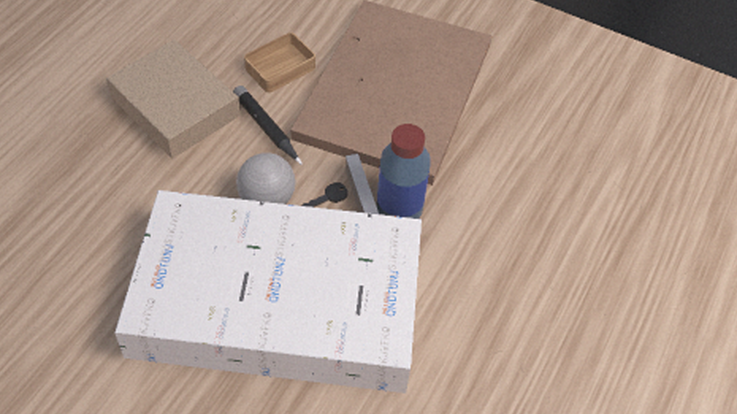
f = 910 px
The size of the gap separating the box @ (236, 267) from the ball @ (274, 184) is 0.3 inches.
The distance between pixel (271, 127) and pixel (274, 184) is 4.1 inches.
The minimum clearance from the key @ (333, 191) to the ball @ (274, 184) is 0.6 inches.
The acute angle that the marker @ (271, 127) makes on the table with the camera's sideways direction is 53°.
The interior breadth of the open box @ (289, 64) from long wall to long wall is 1.8 inches.
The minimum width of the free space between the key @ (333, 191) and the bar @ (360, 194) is 0.2 inches.
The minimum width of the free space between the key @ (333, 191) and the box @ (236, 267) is 1.1 inches.
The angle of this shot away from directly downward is 35°.
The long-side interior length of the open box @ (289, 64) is 2.5 inches.
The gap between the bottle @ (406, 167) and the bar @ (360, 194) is 0.2 inches.
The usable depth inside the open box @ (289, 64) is 0.7 inches.
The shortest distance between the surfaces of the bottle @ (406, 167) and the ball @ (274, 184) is 3.1 inches.
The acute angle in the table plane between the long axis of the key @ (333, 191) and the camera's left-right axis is 31°.
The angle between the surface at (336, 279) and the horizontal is 0°.
